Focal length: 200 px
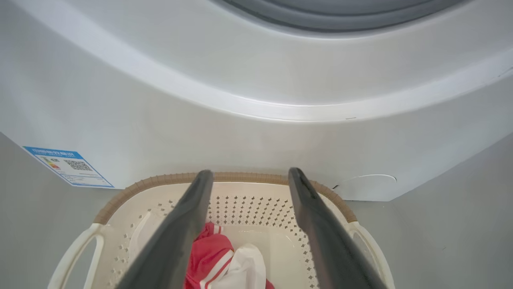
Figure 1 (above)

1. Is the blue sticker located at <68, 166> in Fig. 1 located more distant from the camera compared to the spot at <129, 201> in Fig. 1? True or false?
True.
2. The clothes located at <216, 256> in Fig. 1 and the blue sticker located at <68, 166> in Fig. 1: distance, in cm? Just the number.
23.4
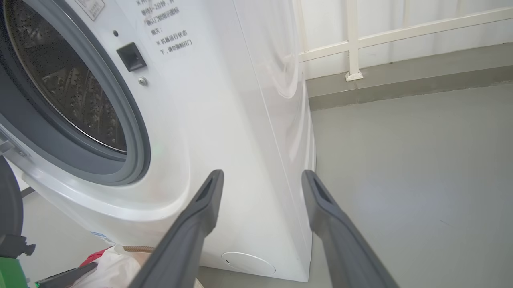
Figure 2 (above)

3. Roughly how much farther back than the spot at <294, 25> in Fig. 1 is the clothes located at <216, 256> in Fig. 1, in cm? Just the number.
13.7
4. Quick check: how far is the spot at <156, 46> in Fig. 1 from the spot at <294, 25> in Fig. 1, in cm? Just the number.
10.1
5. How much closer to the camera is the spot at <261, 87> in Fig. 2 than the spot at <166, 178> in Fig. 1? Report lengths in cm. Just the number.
3.1
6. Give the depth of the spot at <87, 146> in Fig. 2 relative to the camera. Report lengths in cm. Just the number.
37.0
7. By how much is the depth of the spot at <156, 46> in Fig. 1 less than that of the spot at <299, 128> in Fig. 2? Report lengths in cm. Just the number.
20.9
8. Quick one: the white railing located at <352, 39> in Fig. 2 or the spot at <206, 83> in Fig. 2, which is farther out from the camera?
white railing located at <352, 39> in Fig. 2
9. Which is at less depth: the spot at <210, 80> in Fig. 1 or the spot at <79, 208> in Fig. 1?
spot at <210, 80> in Fig. 1
